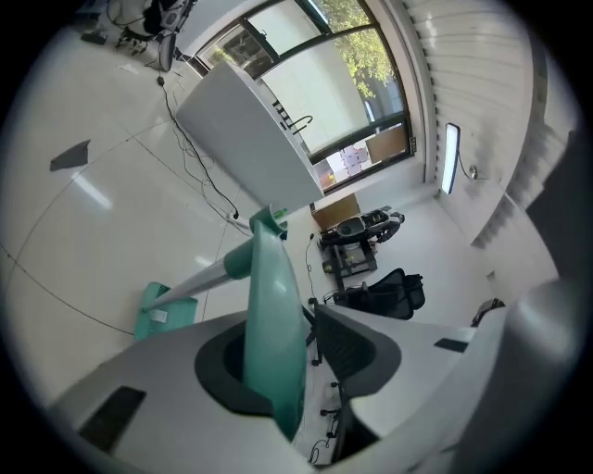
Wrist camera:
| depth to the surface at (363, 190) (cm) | 452 |
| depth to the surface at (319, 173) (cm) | 458 |
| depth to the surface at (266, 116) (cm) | 130 |
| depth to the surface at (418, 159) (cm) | 377 |
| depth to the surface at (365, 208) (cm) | 505 |
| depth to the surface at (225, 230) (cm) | 146 |
